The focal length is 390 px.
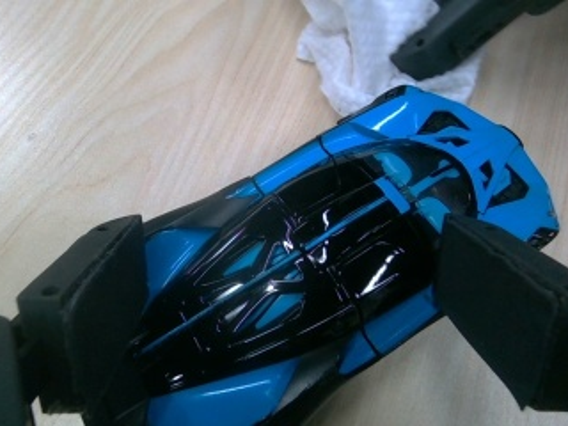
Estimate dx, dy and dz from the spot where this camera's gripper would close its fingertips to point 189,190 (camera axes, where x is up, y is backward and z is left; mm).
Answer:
(16, -26, 36)

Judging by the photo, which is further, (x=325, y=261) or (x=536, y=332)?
(x=325, y=261)

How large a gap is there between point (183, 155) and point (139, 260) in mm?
70

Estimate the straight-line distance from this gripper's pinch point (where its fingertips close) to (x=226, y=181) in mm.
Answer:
41

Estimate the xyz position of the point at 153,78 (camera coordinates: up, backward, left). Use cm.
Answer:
(5.7, -16.0, 5.6)

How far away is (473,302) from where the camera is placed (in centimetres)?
8.1

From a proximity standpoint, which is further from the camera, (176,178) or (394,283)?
(176,178)

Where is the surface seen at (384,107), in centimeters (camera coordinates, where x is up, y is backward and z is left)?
(3.5, -12.9, -3.3)

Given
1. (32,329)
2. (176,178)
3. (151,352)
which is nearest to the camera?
(32,329)

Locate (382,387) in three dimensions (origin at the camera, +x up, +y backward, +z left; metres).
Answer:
(-0.053, -0.118, -0.029)

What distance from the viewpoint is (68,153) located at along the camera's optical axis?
14.3 centimetres

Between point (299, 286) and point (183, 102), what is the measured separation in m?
0.099

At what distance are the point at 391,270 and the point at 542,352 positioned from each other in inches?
1.47

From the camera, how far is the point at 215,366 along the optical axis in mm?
91

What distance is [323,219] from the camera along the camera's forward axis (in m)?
0.100

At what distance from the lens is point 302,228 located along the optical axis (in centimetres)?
10.0

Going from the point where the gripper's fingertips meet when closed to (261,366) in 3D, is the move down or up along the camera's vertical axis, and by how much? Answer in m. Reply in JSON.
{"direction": "down", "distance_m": 0.030}

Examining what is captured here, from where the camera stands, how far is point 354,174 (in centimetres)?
11.0

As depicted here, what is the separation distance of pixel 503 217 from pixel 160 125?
0.123 metres

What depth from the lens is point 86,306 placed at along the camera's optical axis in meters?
0.061

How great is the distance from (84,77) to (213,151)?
0.069 metres

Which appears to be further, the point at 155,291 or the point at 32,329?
the point at 155,291

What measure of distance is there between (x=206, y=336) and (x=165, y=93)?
10.8 centimetres

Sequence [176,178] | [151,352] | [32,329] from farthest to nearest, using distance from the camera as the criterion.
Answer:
[176,178] → [151,352] → [32,329]

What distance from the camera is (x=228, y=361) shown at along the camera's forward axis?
91 mm

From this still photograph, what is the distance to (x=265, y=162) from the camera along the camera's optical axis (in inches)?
5.77

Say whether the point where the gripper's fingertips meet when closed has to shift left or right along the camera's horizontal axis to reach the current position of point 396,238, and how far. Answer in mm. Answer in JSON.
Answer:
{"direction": "right", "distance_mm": 28}
